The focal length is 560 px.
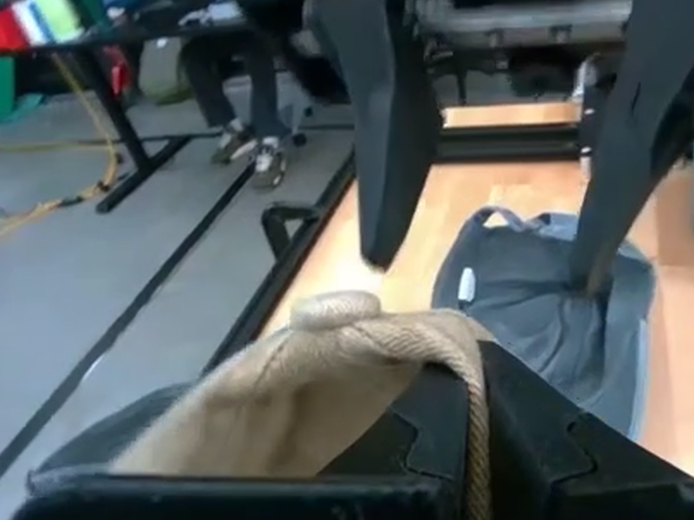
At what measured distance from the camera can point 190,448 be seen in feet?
0.401

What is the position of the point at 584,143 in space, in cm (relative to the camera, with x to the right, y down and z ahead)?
(30.0, -14.7, 67.4)

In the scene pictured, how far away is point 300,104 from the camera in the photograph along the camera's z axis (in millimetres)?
3123

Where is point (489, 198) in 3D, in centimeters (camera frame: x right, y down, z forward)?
(17.3, -7.4, 65.9)

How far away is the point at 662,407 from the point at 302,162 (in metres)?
2.437

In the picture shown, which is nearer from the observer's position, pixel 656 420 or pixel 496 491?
pixel 496 491

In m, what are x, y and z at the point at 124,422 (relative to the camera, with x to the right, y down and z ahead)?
(-0.165, 0.123, 0.437)

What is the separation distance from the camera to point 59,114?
4173 mm

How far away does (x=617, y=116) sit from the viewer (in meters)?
0.123

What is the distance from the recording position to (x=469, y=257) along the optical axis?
505 millimetres

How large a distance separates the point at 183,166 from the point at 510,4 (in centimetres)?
305.1

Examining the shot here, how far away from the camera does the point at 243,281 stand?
6.921ft

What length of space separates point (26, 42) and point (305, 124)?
48.69 inches

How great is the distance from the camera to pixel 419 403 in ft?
0.251

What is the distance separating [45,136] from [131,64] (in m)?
0.762

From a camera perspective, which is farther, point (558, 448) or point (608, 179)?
point (608, 179)

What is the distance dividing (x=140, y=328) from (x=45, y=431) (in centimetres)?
43.1

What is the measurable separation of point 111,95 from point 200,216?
89.2 centimetres

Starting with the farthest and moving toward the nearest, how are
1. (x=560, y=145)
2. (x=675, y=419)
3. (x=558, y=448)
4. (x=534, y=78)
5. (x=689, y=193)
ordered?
(x=560, y=145) > (x=689, y=193) > (x=675, y=419) > (x=534, y=78) > (x=558, y=448)

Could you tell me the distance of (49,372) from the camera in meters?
1.987

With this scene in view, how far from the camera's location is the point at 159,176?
9.936ft

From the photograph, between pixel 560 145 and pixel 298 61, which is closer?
pixel 298 61

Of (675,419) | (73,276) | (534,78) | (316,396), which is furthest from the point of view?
(73,276)
